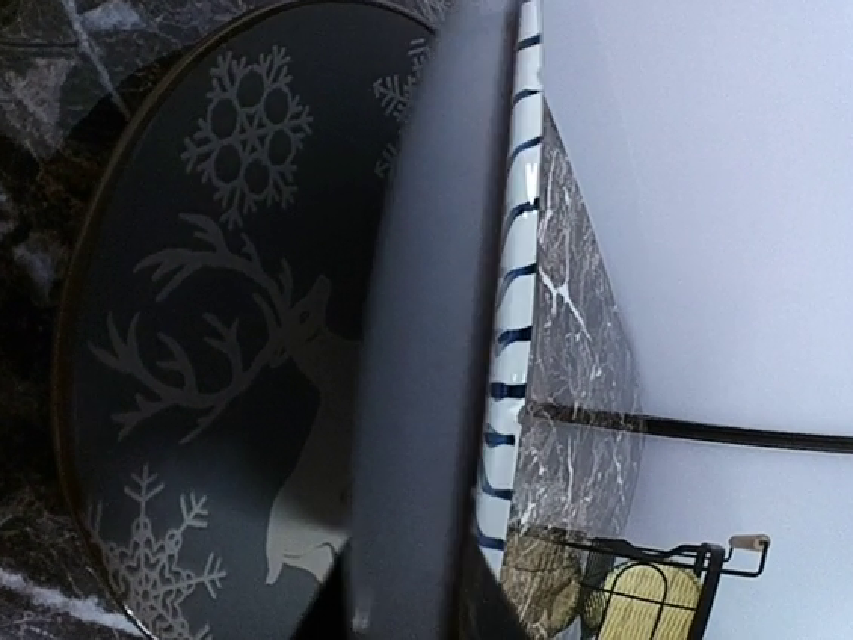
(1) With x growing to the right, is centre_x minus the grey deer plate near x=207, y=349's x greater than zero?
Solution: yes
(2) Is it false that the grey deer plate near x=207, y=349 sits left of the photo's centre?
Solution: no
